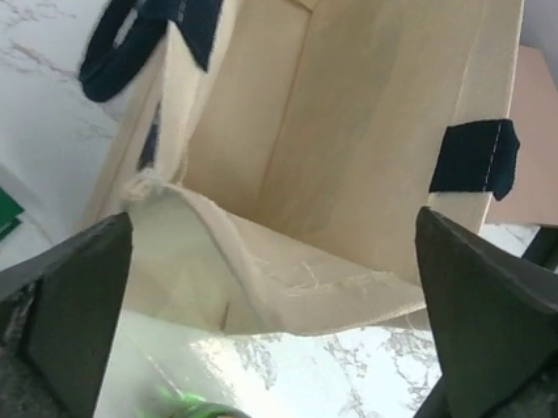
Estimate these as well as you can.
1. Checking: how far is the strap at 477,153 from my camera right now? Reply in plain English.
Somewhere near 8.9 inches.
2. Checking: how far is the canvas bag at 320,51 from my camera right now? Reply in plain English.
Somewhere near 17.8 inches.
3. Would the gripper have to move left or right to meet the canvas bag? Reply in plain English.
Pretty sure it's right.
4. How far left or right of the fingertips is the strap at 477,153? Reply in plain English.
Roughly 3.5 inches to the right.
